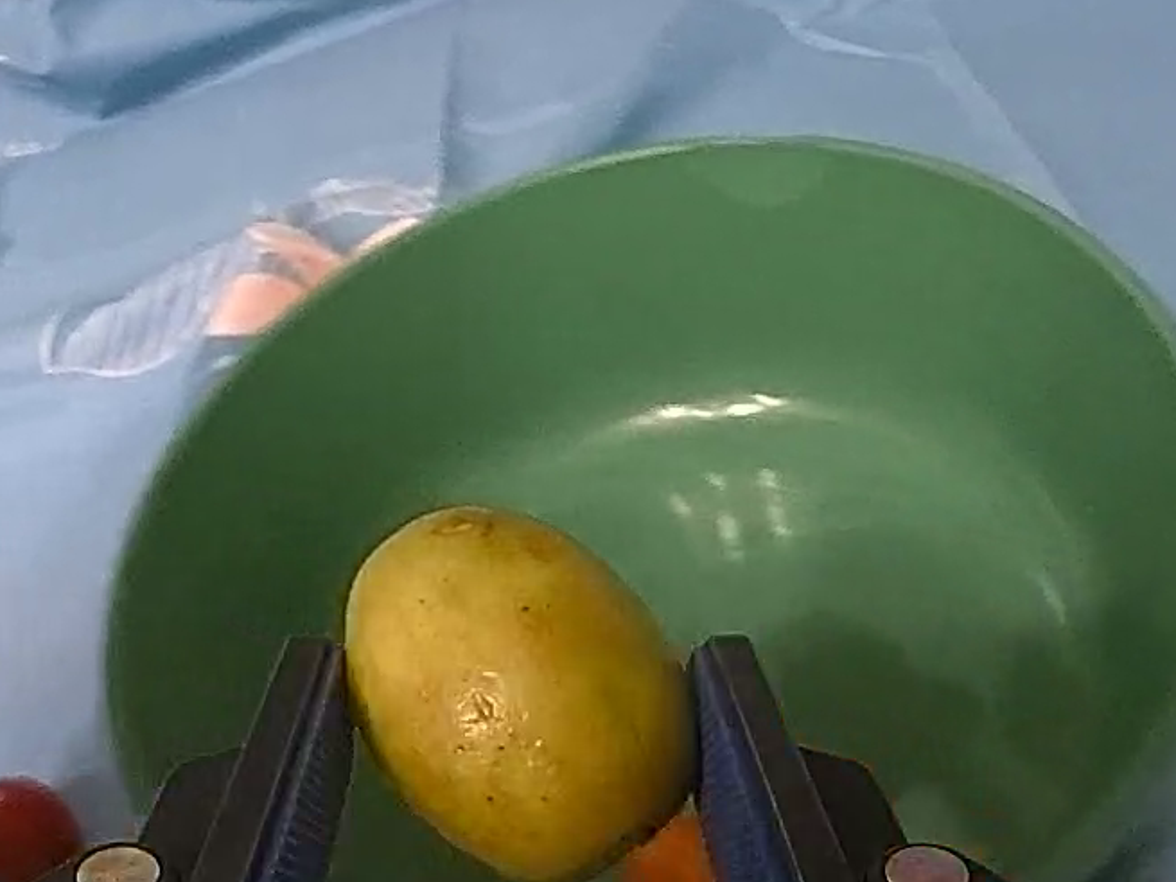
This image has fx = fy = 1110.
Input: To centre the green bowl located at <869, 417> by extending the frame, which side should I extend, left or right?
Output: right
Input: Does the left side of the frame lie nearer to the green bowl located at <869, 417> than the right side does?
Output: no
